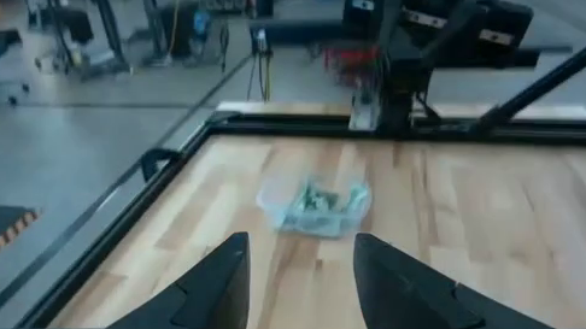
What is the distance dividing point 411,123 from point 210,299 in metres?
0.784

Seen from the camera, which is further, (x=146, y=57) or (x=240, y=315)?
(x=146, y=57)

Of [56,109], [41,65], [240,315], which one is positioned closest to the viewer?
[240,315]

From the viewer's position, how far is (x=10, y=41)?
3.837 metres

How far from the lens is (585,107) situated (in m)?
0.836

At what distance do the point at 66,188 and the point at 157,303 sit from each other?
2.532 metres

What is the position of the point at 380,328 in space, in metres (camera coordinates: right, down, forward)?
(0.020, 0.037, 0.088)

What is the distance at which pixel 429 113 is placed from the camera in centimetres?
78.8

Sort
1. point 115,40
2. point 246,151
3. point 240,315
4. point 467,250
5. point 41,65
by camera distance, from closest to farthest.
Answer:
point 240,315, point 467,250, point 246,151, point 115,40, point 41,65

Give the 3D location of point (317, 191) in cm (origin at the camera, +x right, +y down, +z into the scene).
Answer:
(3.8, 4.4, 63.6)

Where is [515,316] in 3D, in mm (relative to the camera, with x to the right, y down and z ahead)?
(36, 24, 64)

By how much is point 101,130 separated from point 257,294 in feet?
8.844

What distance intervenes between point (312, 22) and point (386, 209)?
709 millimetres

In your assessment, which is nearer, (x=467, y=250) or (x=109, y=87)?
(x=467, y=250)

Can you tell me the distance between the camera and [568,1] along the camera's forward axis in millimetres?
3642

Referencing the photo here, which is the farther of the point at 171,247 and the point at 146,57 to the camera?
the point at 146,57

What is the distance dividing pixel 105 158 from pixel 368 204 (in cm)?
229.4

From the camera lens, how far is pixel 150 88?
130.36 inches

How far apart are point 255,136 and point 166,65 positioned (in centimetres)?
322.1

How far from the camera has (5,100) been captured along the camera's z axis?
3.439 meters

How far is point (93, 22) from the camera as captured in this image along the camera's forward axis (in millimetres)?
3823

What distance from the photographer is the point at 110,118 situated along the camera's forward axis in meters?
2.918

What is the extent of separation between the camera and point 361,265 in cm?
10.0
